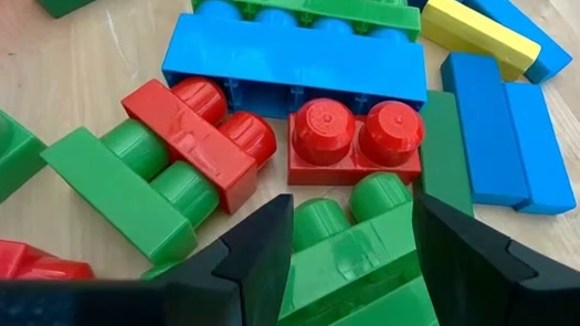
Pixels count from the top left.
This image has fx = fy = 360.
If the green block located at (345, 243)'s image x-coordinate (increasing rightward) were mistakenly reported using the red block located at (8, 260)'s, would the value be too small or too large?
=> too small
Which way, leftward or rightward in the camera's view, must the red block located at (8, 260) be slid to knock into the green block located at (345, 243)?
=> rightward
